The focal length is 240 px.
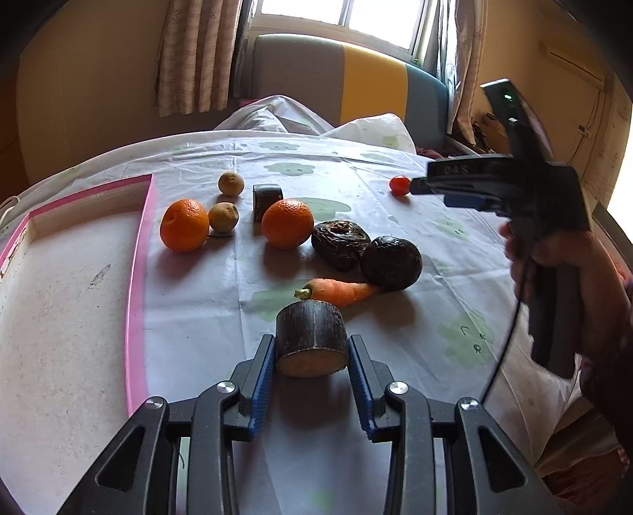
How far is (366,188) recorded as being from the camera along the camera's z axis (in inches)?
11.64

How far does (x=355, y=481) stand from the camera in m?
0.082

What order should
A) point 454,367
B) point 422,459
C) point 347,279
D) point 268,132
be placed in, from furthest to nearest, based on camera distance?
point 268,132 → point 347,279 → point 454,367 → point 422,459

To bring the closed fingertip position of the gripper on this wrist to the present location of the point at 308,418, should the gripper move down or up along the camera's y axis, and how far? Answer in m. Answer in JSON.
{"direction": "down", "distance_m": 0.034}

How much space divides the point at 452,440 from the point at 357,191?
277mm

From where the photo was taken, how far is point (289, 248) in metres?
0.186

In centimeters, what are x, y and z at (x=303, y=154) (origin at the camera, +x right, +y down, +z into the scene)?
(-1.2, -18.7, 34.2)

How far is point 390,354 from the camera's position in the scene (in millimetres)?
136

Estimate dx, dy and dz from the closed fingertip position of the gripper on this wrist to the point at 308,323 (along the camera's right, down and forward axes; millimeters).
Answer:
(-1, -14, -24)

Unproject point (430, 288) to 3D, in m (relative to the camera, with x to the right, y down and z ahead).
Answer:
(0.098, 0.010, 0.183)

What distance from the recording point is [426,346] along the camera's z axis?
0.143 meters

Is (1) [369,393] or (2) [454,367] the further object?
(2) [454,367]

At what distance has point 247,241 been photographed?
0.190 m

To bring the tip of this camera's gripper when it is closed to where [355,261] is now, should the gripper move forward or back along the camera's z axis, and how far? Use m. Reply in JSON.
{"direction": "forward", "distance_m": 0.042}

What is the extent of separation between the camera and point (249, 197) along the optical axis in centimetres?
23.7

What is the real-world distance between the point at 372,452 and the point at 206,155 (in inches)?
14.86

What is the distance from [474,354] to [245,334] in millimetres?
158

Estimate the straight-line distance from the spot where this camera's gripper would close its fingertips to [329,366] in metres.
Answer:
0.026

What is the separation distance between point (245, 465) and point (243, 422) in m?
0.043

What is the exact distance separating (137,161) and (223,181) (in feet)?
0.615

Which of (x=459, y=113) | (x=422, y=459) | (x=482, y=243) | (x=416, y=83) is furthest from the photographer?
(x=459, y=113)

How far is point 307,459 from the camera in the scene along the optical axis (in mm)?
89

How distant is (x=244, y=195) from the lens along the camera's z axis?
0.239m

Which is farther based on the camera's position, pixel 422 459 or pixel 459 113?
pixel 459 113

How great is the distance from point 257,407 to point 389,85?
1327 millimetres

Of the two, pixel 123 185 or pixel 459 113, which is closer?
pixel 123 185

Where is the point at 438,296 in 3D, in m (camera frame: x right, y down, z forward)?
(0.103, 0.016, 0.178)
